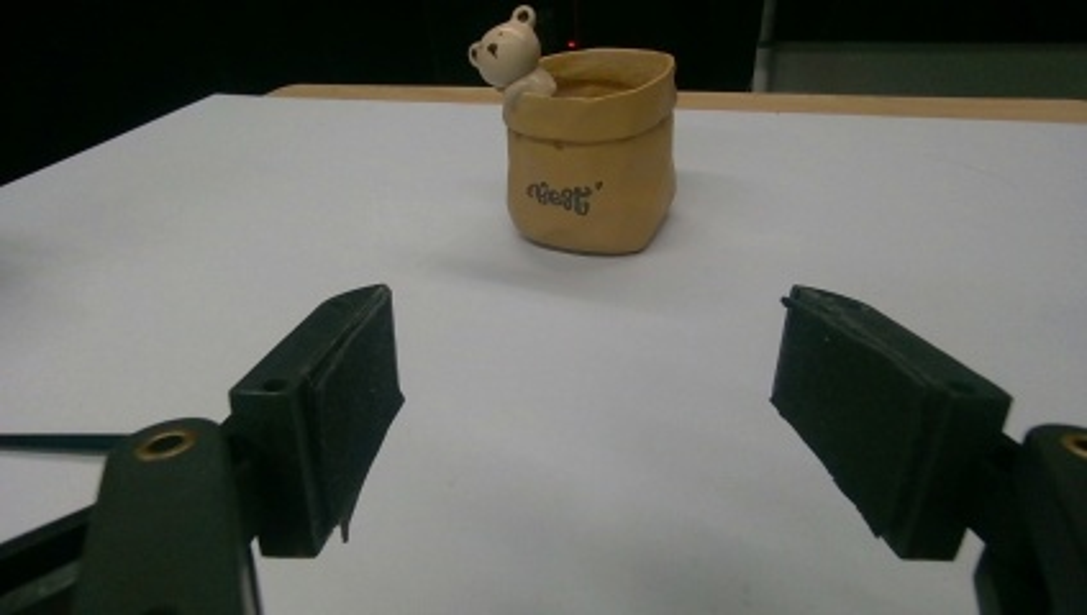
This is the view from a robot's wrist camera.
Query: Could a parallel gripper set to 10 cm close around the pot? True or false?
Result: true
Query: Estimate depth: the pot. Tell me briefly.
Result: The pot appears at a camera distance of 23.5 cm.
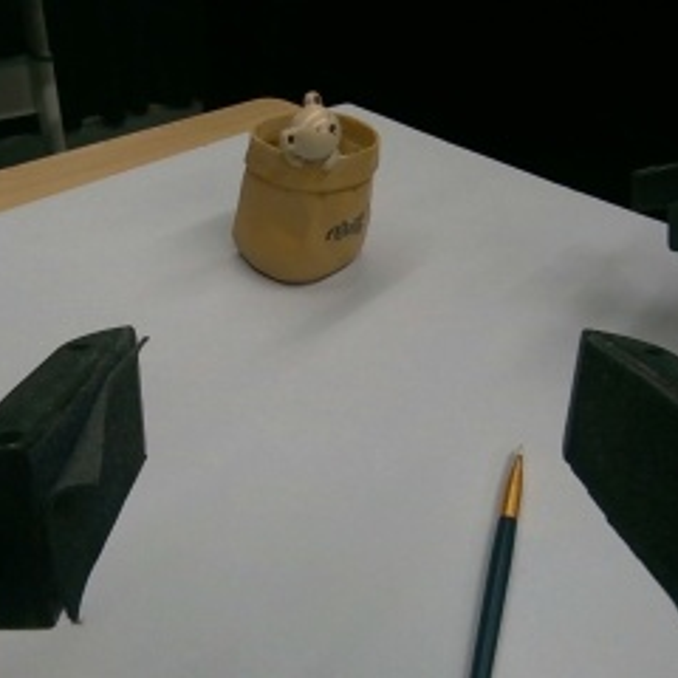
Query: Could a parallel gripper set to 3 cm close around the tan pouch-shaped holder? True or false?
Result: false
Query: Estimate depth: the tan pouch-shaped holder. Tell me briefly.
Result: The tan pouch-shaped holder appears at a camera distance of 33.6 cm.
